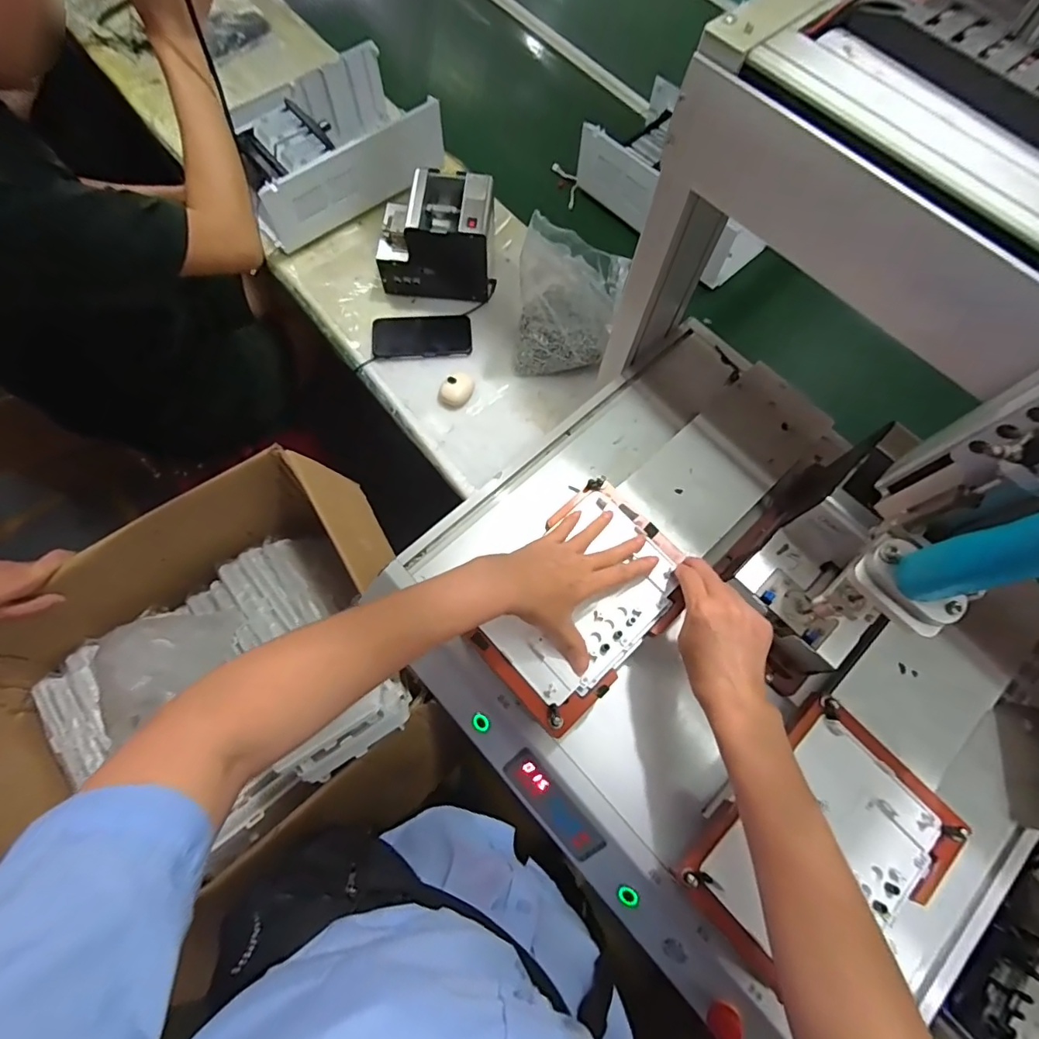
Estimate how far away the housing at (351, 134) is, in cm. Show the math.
Opposite edges: (256, 199), (438, 102)
Physical size ≈ 37.6 cm
Size in the image = sqrt((438 - 256)^2 + (199 - 102)^2) = 206 px
Focal length ≈ 510 px
Distance from the camera = focal length * physical size / size in the image = 510 * 37.6 / 206 = 93.1 cm
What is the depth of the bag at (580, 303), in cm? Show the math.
Opposite edges: (537, 210), (537, 376)
Physical size ≈ 24.7 cm
Size in the image = 376 - 210 = 166 px
Distance from the camera = focal length * physical size / size in the image = 510 * 24.7 / 166 = 75.9 cm
